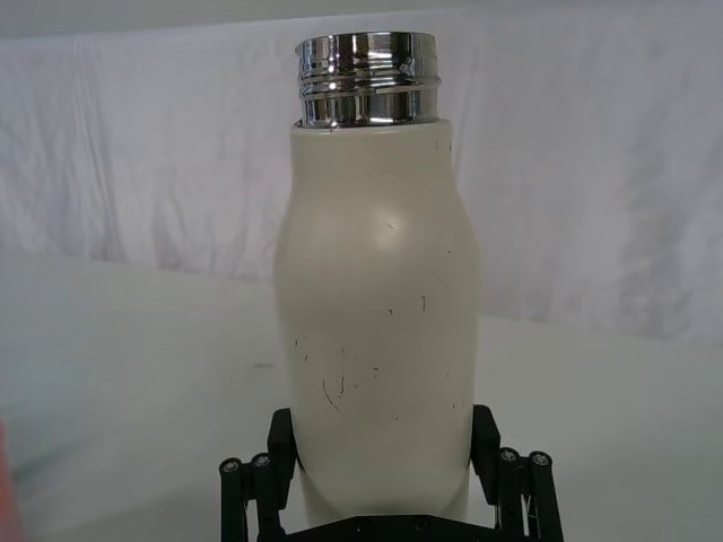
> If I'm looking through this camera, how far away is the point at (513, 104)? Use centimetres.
45.2 centimetres.
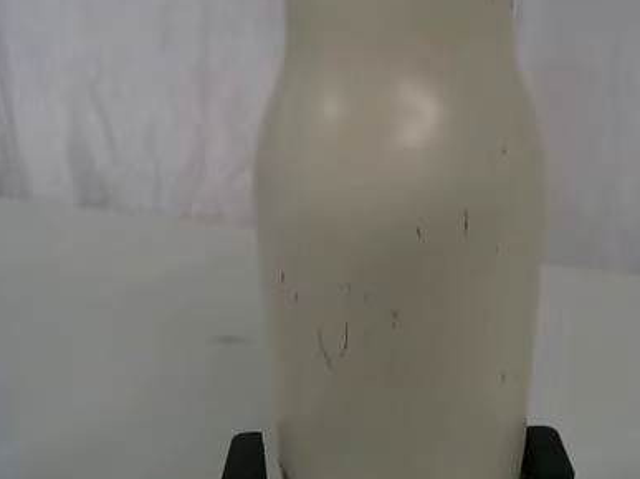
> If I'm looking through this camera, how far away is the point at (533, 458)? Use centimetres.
15.2 centimetres.
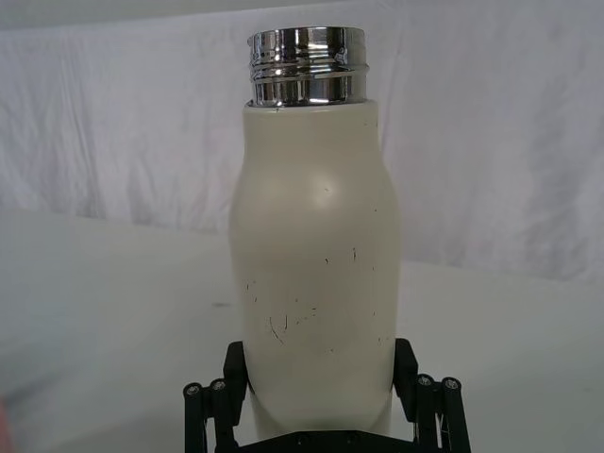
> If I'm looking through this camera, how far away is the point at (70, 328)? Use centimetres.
36.5 centimetres.
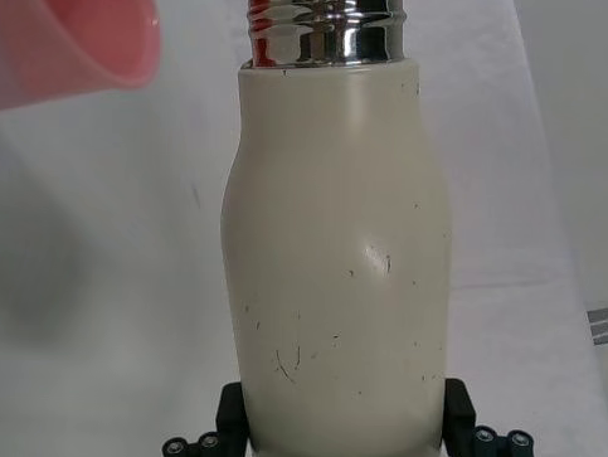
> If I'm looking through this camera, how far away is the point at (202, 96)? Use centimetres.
39.5 centimetres.
